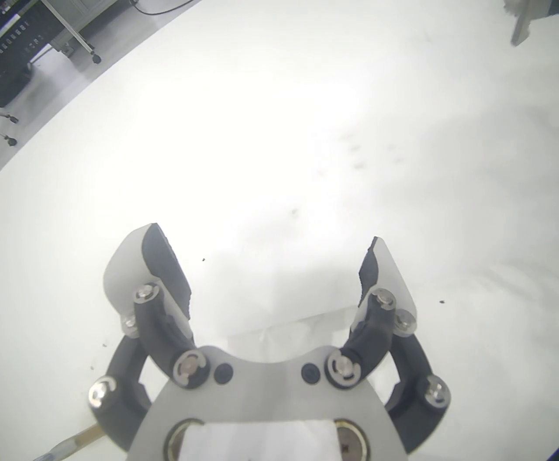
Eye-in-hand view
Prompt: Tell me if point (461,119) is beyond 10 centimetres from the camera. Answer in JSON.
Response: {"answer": true}

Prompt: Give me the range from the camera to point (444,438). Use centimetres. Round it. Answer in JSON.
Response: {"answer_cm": 11}

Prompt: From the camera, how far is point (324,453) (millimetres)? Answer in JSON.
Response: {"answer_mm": 42}

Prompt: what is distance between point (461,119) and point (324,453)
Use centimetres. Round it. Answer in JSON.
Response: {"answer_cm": 23}

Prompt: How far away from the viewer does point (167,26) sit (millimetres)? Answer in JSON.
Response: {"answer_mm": 281}

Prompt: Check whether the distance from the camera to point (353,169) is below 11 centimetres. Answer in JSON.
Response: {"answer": false}

